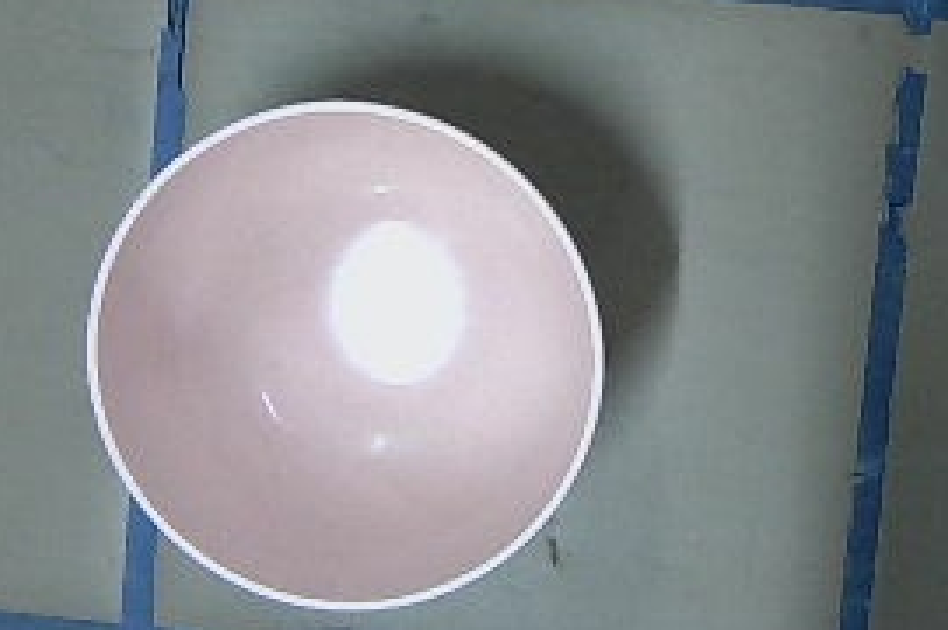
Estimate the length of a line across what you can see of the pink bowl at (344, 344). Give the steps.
Actual size ≈ 14.7 cm
Opposite edges: (89, 355), (599, 355)
Apparent size = 599 − 89 = 510 px
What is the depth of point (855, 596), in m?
0.542
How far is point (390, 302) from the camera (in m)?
0.528
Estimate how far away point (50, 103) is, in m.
0.533
